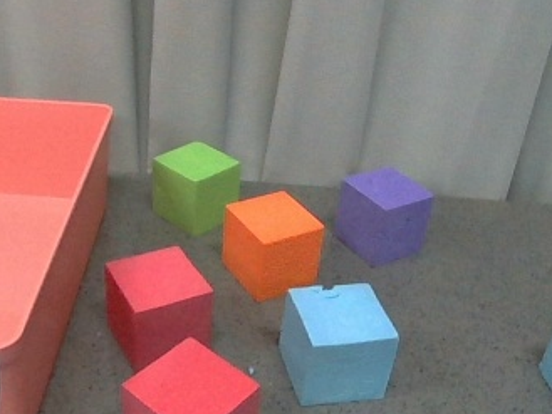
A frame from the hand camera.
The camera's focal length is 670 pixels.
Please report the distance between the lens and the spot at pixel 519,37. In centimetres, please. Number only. 66.2
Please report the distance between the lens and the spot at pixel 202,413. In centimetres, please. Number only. 37.5
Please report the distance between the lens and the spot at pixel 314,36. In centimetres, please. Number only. 64.4
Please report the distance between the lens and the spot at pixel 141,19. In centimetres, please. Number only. 67.1
